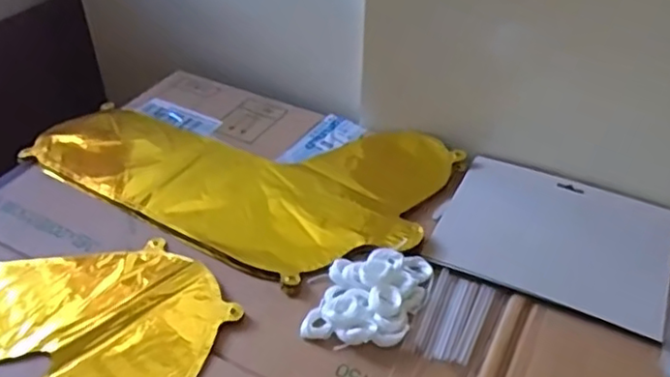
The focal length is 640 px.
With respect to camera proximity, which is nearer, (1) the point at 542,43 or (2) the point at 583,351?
(2) the point at 583,351

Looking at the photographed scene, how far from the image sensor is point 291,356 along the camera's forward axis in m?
0.467

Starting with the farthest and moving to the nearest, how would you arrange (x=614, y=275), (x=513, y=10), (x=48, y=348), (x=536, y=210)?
(x=513, y=10)
(x=536, y=210)
(x=614, y=275)
(x=48, y=348)

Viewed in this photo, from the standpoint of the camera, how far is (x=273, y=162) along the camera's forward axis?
637mm

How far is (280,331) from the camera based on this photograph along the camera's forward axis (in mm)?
483

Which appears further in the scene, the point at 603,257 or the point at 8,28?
the point at 8,28

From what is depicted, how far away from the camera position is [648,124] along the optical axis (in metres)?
0.677

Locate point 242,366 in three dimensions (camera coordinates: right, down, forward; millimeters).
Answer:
(-67, 129, 459)

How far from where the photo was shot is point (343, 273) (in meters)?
0.513

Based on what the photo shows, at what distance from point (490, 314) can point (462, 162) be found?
193 mm

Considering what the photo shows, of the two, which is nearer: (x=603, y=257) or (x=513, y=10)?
(x=603, y=257)

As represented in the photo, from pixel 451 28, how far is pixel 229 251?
0.339 metres

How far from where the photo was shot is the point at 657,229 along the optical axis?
577 millimetres

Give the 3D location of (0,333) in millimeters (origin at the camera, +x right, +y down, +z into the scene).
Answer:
(-248, 107, 472)

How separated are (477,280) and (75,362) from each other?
0.316m

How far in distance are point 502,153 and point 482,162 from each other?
0.074m

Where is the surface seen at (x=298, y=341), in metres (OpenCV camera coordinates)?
(-0.027, 0.115, 0.476)

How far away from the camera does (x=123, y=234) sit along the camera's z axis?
1.820ft

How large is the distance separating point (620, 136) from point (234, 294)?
0.451 meters

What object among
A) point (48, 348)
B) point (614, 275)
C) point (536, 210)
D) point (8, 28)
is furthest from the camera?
point (8, 28)

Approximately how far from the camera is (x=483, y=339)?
1.586 ft

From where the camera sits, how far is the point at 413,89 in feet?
2.284

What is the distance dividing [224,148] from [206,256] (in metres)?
0.157
